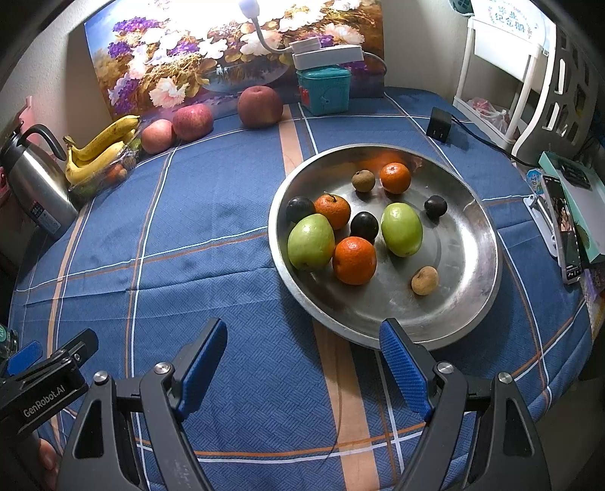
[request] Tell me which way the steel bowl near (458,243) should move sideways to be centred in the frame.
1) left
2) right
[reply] 1)
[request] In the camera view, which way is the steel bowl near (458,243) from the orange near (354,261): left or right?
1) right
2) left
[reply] 1)
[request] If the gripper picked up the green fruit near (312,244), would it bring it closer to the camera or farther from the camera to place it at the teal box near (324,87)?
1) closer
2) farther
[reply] 2)
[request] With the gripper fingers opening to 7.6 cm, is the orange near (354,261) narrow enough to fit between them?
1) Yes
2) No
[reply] 1)
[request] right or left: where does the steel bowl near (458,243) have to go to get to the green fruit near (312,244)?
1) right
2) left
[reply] 2)
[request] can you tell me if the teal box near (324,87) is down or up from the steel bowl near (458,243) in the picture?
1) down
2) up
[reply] 2)
